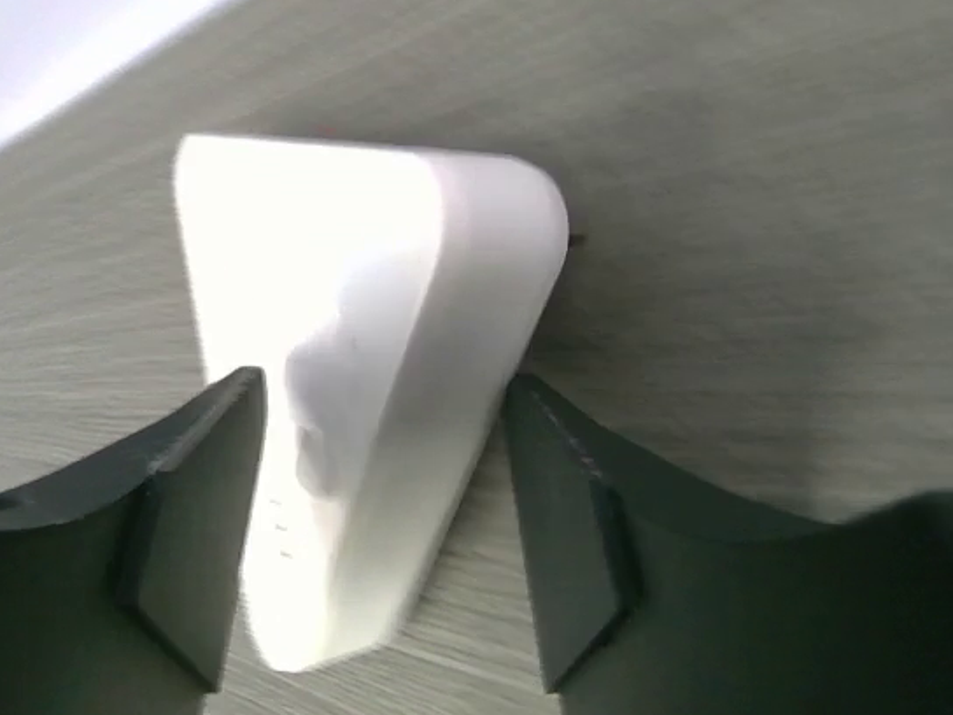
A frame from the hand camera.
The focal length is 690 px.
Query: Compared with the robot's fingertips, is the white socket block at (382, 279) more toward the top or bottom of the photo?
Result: top
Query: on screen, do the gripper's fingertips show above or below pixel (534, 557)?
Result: above
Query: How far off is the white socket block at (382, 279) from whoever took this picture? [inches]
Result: about 4.7 inches
